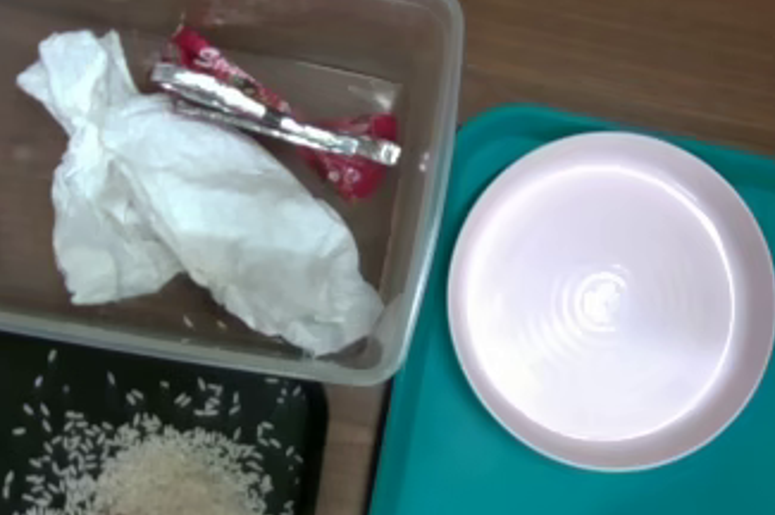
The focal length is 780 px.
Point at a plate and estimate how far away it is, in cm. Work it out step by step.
Pixel: (611, 270)
Opposite edges: (612, 134), (612, 470)
Apparent span = 470 − 134 = 336 px
Real span ≈ 18.7 cm
Depth = focal length × real span ÷ apparent span = 780 × 18.7 ÷ 336 = 43.4 cm
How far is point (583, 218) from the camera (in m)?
0.442
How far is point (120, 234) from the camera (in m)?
0.400
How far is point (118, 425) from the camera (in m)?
0.418
